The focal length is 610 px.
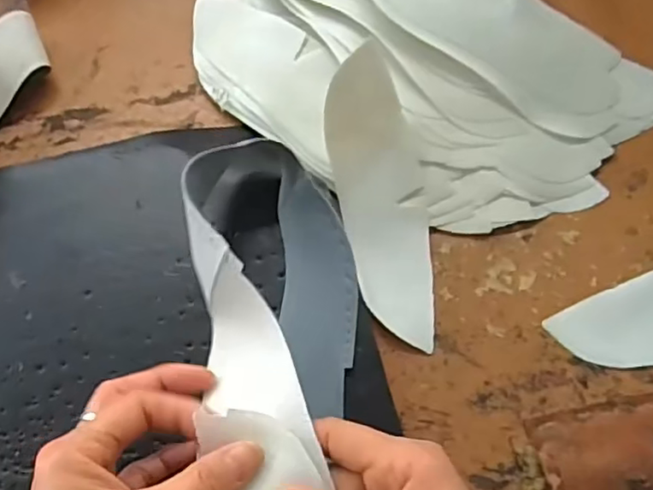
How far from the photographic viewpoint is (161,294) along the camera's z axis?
0.373 meters

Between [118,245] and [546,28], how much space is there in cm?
33.3

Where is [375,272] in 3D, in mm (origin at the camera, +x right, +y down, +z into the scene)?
(31, 20, 411)

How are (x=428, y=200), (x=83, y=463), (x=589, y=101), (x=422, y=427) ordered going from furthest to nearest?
(x=589, y=101), (x=428, y=200), (x=422, y=427), (x=83, y=463)

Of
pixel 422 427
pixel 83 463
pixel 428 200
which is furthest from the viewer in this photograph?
pixel 428 200

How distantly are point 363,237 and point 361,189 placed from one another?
0.031 metres

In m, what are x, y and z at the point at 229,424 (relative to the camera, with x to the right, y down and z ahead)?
(-0.045, 0.083, 0.267)

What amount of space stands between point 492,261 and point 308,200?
0.132 m

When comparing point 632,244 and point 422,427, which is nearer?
point 422,427

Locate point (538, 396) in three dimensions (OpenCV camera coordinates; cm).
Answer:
(13.0, 9.6, 38.4)

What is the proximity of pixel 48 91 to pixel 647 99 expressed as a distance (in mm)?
434

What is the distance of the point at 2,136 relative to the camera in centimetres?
43.2

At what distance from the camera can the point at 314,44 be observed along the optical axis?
439 mm

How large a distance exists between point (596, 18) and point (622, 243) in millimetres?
201

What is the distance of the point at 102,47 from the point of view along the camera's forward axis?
475mm

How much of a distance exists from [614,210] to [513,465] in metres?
0.193

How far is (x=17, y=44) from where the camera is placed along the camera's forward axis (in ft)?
1.436

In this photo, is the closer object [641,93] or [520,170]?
[520,170]

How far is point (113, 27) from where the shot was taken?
0.484m

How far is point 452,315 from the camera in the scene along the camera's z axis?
40.4 centimetres

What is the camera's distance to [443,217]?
1.399ft

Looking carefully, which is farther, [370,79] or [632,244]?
[632,244]

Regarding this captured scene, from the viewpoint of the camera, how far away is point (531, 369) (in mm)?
393
